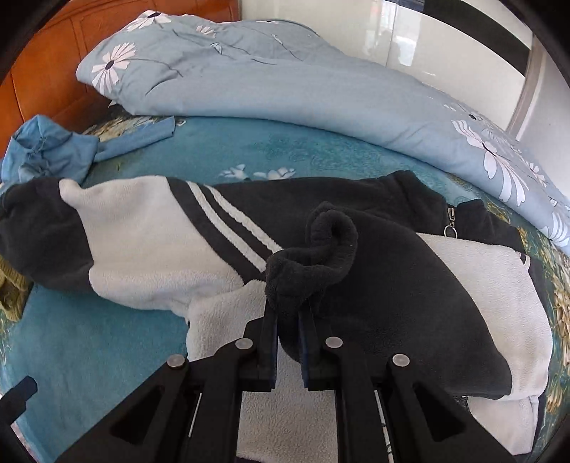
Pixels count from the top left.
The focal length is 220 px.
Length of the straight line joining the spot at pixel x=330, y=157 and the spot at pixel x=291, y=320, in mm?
241mm

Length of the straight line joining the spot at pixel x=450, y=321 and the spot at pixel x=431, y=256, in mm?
53mm

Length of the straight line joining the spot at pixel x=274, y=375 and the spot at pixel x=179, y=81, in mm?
572mm

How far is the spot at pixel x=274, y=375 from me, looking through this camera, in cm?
6.7cm

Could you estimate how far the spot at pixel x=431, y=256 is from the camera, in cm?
14.3cm

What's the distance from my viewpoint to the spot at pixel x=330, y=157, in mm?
276mm

